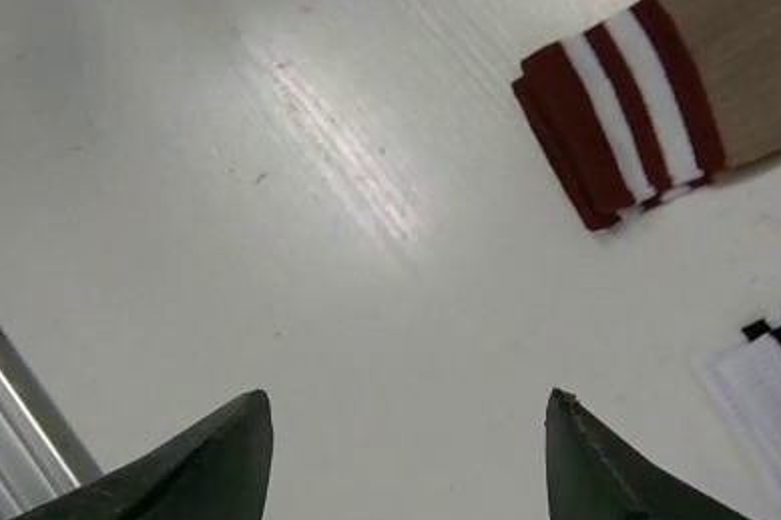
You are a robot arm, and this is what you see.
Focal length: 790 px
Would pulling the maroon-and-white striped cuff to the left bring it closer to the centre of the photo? yes
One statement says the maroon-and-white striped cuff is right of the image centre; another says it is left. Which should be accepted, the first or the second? the first
